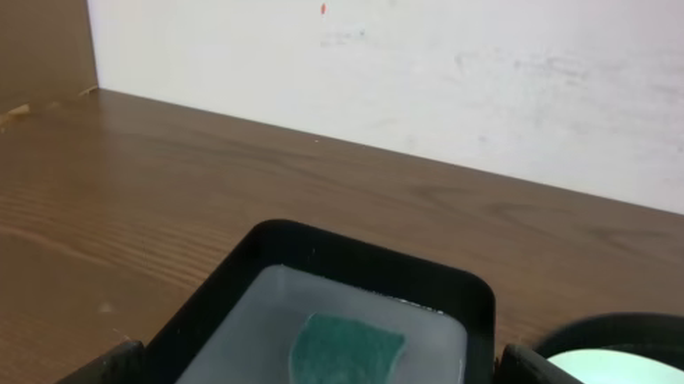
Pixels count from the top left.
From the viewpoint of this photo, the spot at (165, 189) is four hundred seventy millimetres away.
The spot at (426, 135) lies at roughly five hundred ninety-five millimetres from the camera.
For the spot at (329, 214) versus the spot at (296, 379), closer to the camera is the spot at (296, 379).
